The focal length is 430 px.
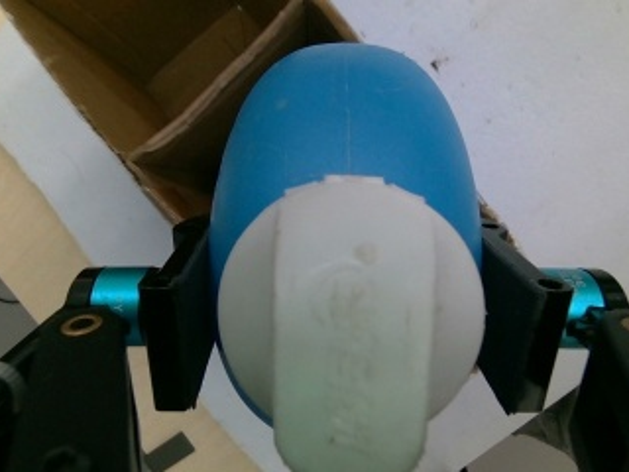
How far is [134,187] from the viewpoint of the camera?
0.33 meters

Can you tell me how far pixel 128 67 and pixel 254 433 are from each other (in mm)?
298

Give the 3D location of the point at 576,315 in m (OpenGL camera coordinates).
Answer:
(0.048, -0.015, -0.080)

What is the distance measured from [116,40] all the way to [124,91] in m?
0.04

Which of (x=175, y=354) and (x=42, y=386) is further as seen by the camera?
(x=175, y=354)

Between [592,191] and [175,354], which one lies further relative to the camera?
[592,191]

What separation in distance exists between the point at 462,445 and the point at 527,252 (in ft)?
0.52

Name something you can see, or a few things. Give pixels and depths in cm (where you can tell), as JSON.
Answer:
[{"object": "bottle", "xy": [343, 126]}, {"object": "box", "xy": [146, 38], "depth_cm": 27.7}]

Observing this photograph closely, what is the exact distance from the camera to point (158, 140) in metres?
0.16

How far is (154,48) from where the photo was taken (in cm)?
29.3

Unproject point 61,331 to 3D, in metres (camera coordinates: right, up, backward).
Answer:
(-0.040, -0.015, -0.066)

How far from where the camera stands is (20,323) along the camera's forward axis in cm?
109.6

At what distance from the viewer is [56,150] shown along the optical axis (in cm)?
33.4

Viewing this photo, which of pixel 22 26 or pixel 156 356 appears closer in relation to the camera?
pixel 156 356

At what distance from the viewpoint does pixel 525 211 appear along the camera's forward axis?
322 mm

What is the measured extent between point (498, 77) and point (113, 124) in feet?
0.88

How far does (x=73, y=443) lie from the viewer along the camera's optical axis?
0.05 metres

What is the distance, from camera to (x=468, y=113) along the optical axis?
31.8 centimetres
